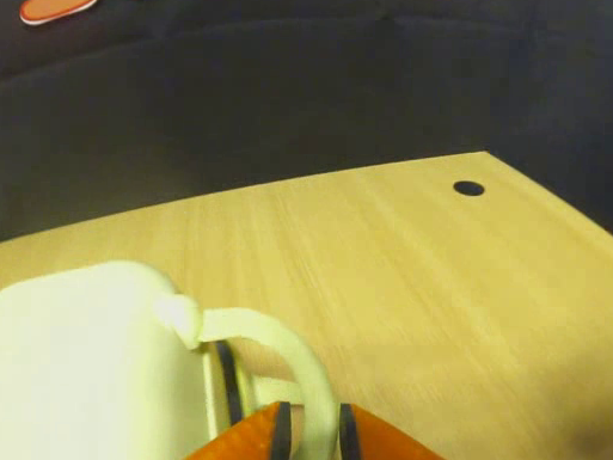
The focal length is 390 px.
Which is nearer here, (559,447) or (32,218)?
(559,447)

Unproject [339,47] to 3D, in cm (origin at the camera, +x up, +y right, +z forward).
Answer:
(32.2, 5.0, 53.0)

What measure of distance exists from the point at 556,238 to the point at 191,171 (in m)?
0.60

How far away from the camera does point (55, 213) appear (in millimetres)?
605

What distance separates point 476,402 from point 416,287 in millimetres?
180

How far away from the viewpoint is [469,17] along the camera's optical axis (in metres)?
0.51

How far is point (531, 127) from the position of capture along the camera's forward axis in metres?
0.64

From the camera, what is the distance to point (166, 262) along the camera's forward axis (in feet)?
1.75

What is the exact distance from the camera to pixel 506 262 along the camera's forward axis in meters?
0.45

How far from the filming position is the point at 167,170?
2.016 feet

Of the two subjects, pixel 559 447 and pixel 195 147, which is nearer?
pixel 559 447

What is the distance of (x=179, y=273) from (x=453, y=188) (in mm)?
480

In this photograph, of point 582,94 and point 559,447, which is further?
point 582,94

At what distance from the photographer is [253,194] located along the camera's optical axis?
2.259 feet

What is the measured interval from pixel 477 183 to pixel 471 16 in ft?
1.14

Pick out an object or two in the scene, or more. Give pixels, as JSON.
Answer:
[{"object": "small cream hard-shell suitcase", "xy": [55, 384]}]

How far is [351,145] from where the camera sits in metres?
0.67

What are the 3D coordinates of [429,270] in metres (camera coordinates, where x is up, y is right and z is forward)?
(-0.057, 0.154, 0.458)
